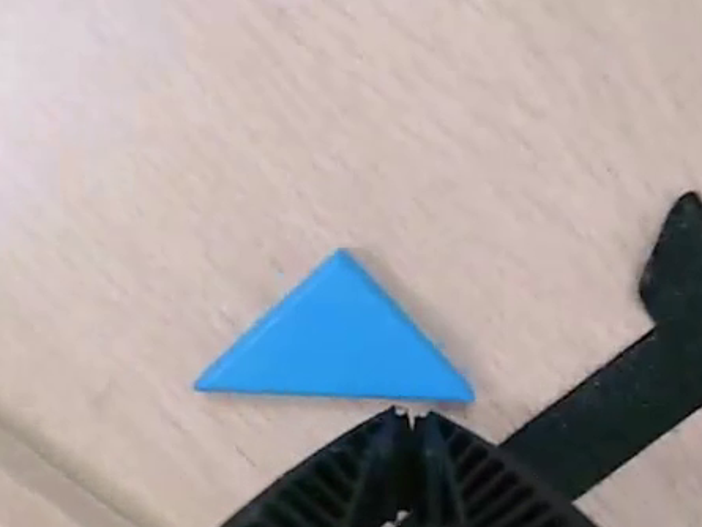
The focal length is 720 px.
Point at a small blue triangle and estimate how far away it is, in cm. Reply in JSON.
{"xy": [335, 340], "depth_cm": 12.4}
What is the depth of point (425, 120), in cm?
12.1
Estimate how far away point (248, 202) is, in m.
0.12
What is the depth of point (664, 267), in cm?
12.7
